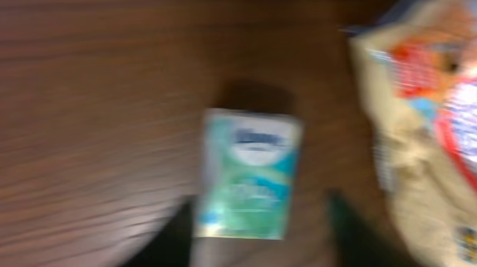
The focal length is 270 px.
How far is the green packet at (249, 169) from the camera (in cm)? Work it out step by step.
Actual size ≈ 7.2 cm
Opposite edges: (243, 237), (254, 113)
Apparent size = √((254 − 243)² + (237 − 113)²) = 124 px
Depth = focal length × actual size / apparent size = 270 × 7.2 / 124 = 15.7 cm
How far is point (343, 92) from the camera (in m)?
0.185
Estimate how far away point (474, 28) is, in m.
0.148
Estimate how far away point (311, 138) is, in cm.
18.6
